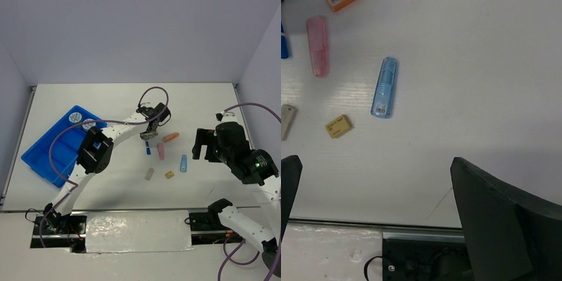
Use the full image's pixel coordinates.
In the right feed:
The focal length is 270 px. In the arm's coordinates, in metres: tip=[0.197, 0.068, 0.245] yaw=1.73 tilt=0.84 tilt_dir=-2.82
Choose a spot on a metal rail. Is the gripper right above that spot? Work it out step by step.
Metal rail: at (432, 228)
Where the gripper would land: (410, 135)
Error right in the image ≈ 0.033 m
Error up in the image ≈ -0.138 m
Image right, in the arm's axes = (cos(yaw), sin(yaw)) = (cos(1.73), sin(1.73)) = (-0.159, 0.987)
Image up, in the arm's axes = (-sin(yaw), cos(yaw)) = (-0.987, -0.159)
Move = error right × image right + error up × image up = 0.033 × (-0.159, 0.987) + (-0.138) × (-0.987, -0.159) = (0.131, 0.055) m
New position = tip + move = (0.197, 0.068) + (0.131, 0.055) = (0.328, 0.123) m
Distance to move = √(0.131² + 0.055²) = 0.142 m
Lined up (within 0.02 m)? 0.142 ≥ 0.02, so no
